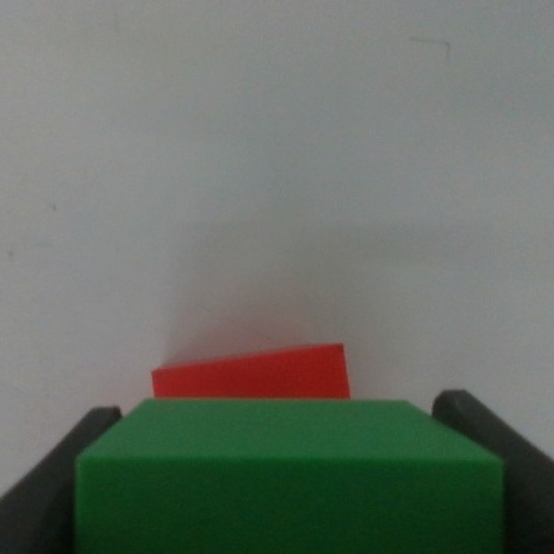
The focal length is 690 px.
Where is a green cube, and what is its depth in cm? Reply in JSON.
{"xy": [214, 476], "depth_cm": 9.1}
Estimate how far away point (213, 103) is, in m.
0.235
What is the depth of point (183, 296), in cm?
22.7
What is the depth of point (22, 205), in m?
0.226
